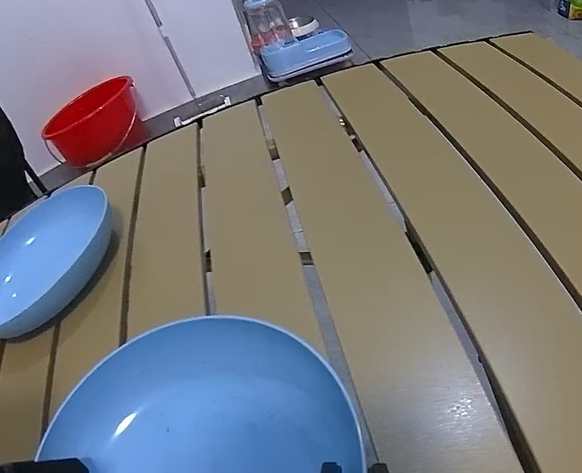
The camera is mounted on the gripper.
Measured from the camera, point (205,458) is 17.0 cm away.
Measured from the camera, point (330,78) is 44.4 cm away.
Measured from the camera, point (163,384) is 18.8 cm away.
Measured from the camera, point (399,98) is 38.0 cm away.
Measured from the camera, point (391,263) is 25.0 cm away.
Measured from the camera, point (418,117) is 35.0 cm away.
